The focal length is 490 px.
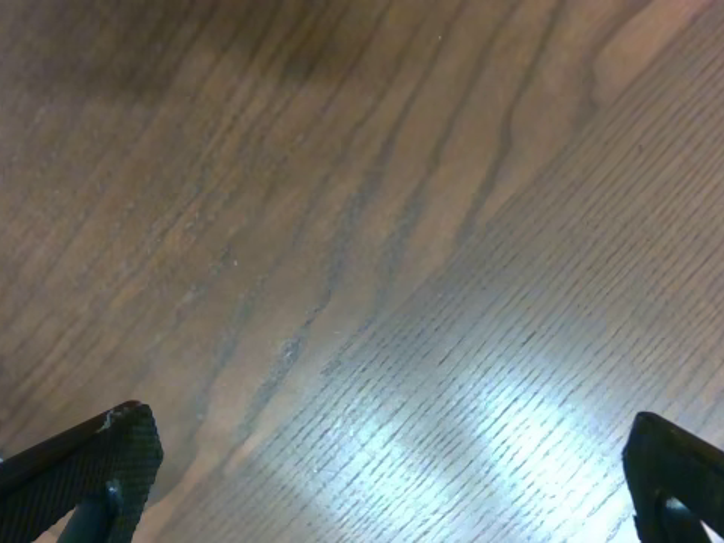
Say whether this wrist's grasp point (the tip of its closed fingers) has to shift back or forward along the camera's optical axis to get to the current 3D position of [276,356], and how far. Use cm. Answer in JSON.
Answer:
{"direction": "forward", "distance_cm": 11.4}

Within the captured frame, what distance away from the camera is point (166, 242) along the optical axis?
0.20m

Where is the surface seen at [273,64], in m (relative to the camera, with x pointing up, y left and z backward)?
(0.078, 0.033, -0.184)

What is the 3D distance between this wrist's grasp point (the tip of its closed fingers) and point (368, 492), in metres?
0.15

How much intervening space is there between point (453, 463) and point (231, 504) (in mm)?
102

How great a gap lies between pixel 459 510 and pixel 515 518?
0.03 meters

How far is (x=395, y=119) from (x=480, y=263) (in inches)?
2.67

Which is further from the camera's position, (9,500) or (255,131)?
(255,131)

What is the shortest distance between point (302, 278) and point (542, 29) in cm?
13.5

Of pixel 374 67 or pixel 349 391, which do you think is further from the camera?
pixel 349 391

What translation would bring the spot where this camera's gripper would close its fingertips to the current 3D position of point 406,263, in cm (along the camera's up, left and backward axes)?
(3.8, -1.4, -10.8)

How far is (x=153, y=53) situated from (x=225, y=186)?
54mm

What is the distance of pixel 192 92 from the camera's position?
185 millimetres

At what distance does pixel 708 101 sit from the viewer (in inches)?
7.56

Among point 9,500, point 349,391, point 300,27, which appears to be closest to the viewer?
point 9,500

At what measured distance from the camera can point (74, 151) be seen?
0.619 ft

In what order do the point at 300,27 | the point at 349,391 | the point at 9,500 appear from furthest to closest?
the point at 349,391, the point at 300,27, the point at 9,500

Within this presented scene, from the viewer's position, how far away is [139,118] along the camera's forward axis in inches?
7.35

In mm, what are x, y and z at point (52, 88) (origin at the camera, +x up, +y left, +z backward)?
(67, 114, -184)

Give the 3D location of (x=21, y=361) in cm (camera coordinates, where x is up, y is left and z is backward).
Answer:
(-3.7, 13.9, -20.5)

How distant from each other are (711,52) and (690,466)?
0.19 m

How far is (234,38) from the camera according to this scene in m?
0.18

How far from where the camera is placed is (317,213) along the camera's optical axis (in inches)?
7.74

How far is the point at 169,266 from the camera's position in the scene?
0.20 metres

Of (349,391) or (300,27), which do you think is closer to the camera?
(300,27)

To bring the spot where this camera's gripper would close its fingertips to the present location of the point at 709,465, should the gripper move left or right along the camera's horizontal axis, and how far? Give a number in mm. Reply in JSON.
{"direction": "right", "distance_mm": 45}

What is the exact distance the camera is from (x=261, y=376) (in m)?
0.21
